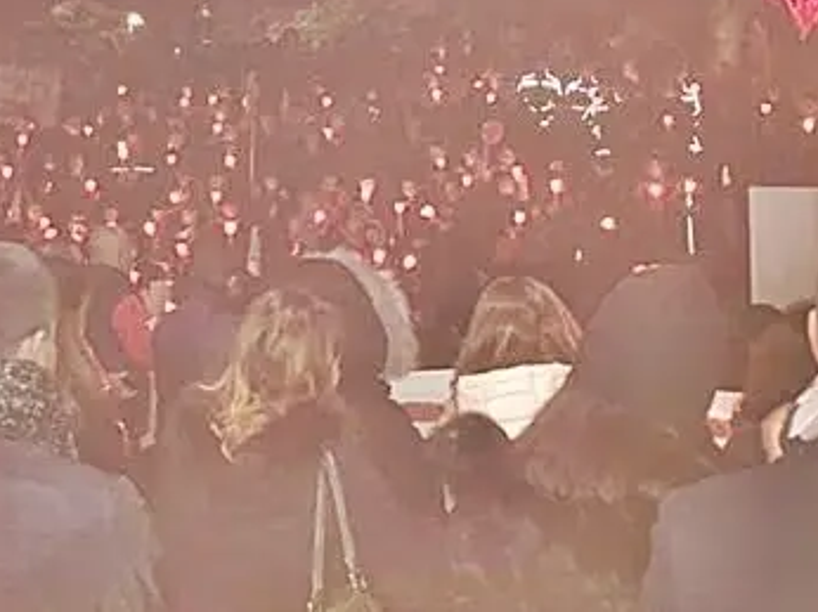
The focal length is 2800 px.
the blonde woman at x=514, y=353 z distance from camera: 4.94 m
